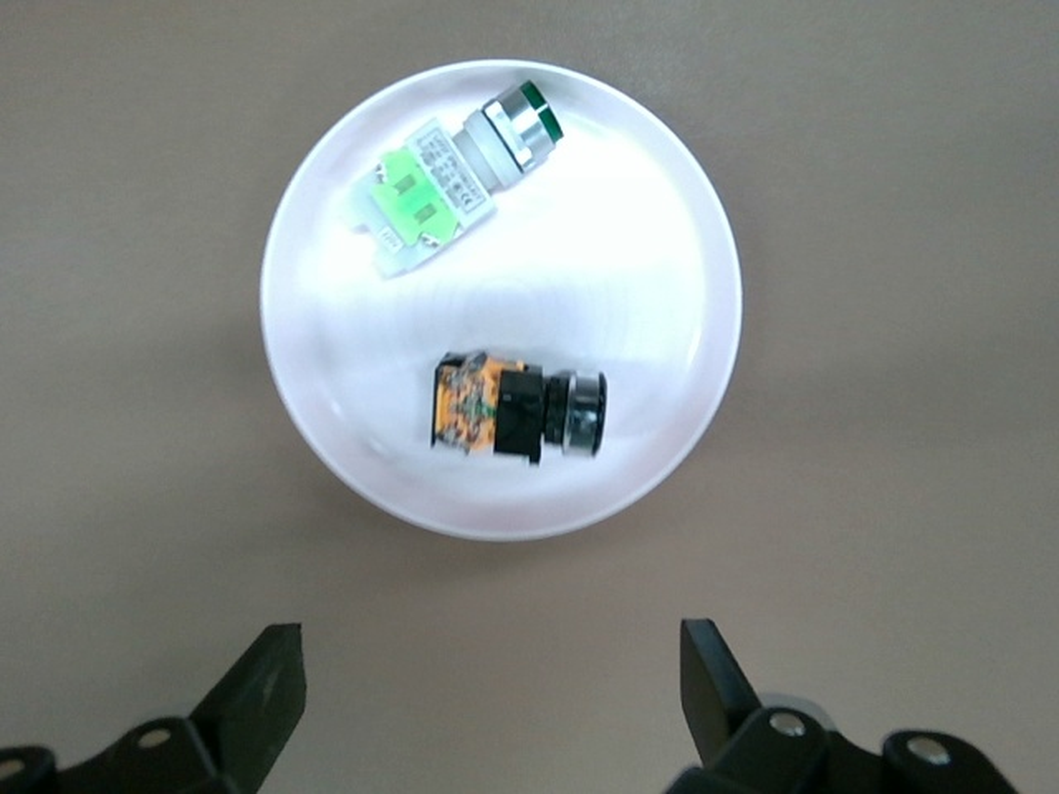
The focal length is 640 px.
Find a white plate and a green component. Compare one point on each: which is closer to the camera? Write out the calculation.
White plate: pixel (601, 268), depth ≈ 25.9 cm
Green component: pixel (409, 199), depth ≈ 22.4 cm
Comparison: 22.4 < 25.9
Closer to the camera: green component
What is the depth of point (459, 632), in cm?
30.7
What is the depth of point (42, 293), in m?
0.257
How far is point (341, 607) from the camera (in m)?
0.302
